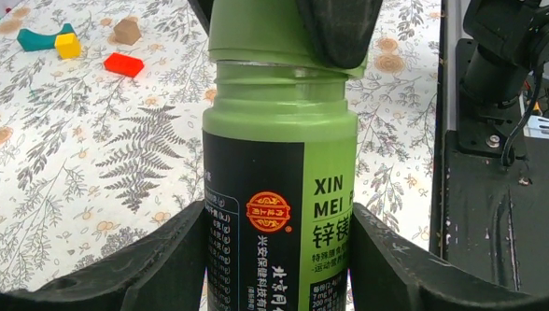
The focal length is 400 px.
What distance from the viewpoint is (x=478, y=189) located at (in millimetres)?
410

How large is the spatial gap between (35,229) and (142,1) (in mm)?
429

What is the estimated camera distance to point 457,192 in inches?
16.11

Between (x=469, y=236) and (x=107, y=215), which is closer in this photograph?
(x=469, y=236)

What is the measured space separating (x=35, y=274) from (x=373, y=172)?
356 millimetres

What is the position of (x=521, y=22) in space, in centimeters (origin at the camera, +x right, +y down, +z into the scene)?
(22.7, -12.2, 36.2)

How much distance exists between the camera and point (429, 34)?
1.897 feet

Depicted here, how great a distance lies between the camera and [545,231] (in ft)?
1.225

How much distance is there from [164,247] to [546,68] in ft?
1.899

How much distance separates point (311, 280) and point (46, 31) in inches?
27.28

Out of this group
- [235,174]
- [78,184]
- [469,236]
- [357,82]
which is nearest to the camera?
[235,174]

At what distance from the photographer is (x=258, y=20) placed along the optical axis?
10.3 cm

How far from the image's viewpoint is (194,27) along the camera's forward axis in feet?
2.051

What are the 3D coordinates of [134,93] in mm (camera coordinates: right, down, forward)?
(-186, -82, 541)

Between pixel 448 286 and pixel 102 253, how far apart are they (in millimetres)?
390

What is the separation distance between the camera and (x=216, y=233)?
0.399ft

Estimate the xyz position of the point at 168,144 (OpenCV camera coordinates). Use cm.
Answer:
(-12.6, -1.3, 48.0)

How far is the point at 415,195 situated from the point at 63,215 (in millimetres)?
373

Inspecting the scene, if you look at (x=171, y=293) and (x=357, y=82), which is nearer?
(x=171, y=293)

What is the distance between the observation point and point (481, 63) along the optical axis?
0.441 meters

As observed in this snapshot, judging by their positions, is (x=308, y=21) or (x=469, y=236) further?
(x=469, y=236)

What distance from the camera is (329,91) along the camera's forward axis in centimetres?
11.1

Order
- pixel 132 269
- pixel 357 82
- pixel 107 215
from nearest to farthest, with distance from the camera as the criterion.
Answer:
1. pixel 132 269
2. pixel 107 215
3. pixel 357 82
